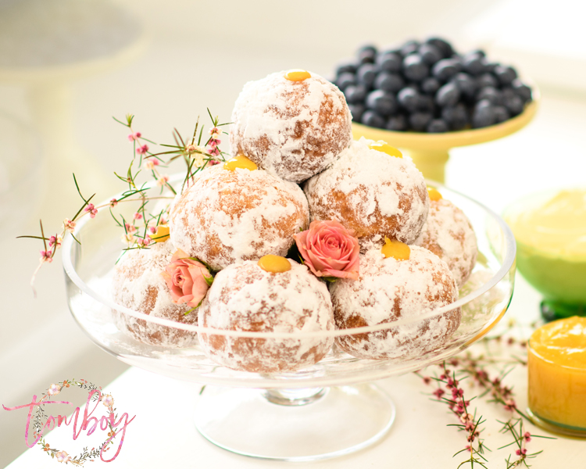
> Guess how far the cake stand pedestal base is from the lens. Report lengths in cm. Reply in plain English.
Maybe 62.3 cm.
> Am I right that the glass cake stand is wider than 60 cm?
no
> What's the z-distance of the glass cake stand from the camera? Report lengths in cm. Reply in plain English.
Around 63.2 cm.
> How long is the pile of blueberries in actual size? Report lengths in cm. Reply in plain English.
It measures roughly 16.4 cm.
> Give me the longest visible dimension of the cake stand pedestal base. Report lengths in cm. Reply in plain English.
It comes to about 12.6 cm.
